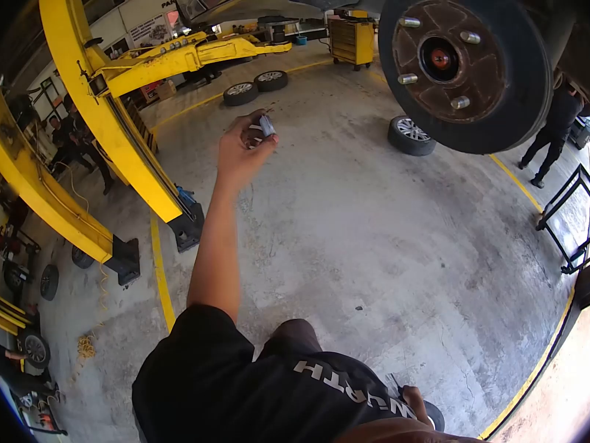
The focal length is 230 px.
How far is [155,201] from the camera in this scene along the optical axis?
4.373 ft

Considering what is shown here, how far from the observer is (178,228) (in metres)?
1.675

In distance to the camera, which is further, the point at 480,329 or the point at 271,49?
the point at 480,329

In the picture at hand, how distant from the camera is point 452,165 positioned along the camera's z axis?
1891 millimetres

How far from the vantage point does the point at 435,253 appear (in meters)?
1.502

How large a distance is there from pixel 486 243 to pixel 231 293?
2070mm

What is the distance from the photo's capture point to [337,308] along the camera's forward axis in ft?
4.654

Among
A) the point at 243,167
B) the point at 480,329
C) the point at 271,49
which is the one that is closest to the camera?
the point at 243,167

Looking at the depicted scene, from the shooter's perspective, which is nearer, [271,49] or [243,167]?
[243,167]

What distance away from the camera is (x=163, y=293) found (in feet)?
5.168

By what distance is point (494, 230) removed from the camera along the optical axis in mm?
1478

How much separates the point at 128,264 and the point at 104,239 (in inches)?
14.80

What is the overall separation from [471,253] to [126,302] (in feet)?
9.763

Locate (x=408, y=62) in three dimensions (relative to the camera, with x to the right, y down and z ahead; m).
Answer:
(0.130, -0.186, 0.191)

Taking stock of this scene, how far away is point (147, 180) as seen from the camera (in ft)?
3.864

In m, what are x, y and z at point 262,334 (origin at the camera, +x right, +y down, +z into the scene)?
(-0.221, 0.746, 1.356)

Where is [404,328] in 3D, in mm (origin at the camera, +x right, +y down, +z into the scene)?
(738, 735, 1297)

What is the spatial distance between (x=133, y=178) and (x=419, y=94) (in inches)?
57.61

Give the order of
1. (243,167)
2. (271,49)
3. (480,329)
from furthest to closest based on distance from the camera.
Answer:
(480,329), (271,49), (243,167)

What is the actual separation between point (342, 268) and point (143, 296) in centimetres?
166.4

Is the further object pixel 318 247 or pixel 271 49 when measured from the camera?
pixel 318 247

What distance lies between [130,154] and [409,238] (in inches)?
79.08

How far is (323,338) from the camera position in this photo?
1.347 meters
